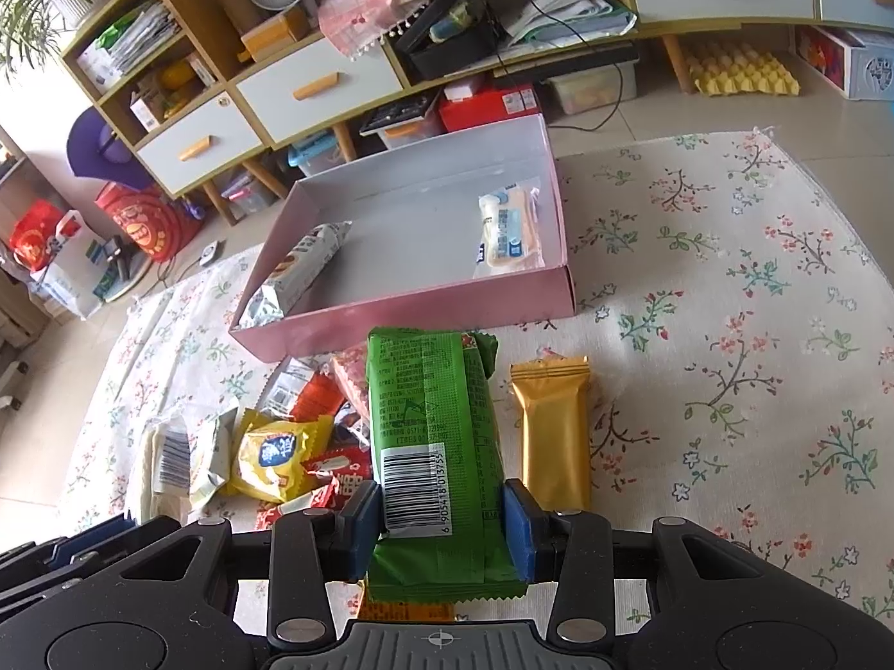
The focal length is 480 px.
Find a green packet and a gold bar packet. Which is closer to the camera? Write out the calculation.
Green packet: pixel (429, 379), depth ≈ 14.9 cm
Gold bar packet: pixel (550, 388), depth ≈ 23.8 cm
Compare the depths: 14.9 < 23.8
Closer: green packet
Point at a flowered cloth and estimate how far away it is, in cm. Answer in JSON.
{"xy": [767, 397], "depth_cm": 21.8}
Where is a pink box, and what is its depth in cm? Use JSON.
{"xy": [404, 263], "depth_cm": 38.2}
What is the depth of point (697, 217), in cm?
30.1
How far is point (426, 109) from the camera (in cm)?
99.7
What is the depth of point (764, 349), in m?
0.232
